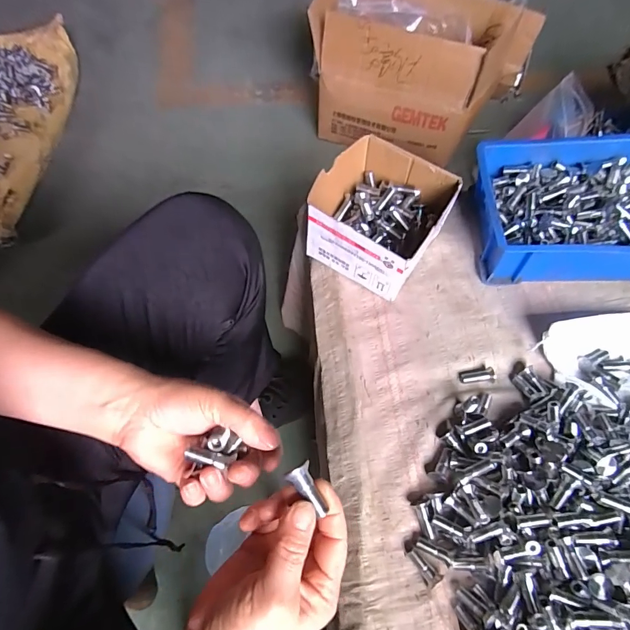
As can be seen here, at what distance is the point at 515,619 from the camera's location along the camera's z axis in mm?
315

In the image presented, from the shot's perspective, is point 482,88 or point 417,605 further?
point 482,88

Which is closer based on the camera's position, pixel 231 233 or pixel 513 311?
pixel 231 233

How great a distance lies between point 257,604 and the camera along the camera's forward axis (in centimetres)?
20.3

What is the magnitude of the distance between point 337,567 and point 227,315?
262 millimetres

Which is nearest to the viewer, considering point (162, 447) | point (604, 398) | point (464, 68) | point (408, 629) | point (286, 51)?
point (162, 447)

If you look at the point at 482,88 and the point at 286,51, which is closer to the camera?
the point at 482,88

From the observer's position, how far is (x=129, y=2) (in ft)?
5.00

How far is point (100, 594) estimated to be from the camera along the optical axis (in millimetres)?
380

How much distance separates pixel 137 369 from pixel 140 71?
1.53 m

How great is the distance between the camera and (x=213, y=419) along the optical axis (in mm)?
273

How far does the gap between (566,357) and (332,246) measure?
0.30 metres

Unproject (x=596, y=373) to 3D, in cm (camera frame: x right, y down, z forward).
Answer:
(32.8, 7.0, 44.9)

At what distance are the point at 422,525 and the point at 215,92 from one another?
1263 mm

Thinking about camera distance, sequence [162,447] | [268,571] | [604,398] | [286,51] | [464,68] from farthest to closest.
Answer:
[286,51]
[464,68]
[604,398]
[162,447]
[268,571]

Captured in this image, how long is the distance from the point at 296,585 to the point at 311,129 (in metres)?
1.13

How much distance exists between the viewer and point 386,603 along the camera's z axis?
0.33 meters

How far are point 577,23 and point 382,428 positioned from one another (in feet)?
6.71

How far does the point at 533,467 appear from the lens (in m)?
0.37

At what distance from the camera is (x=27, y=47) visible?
4.179 ft

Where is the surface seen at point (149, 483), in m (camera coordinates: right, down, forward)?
(-0.196, 0.203, 0.471)

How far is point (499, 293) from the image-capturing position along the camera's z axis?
503 millimetres

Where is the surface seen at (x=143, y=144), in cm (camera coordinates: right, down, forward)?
(-45.8, -44.8, 118.3)
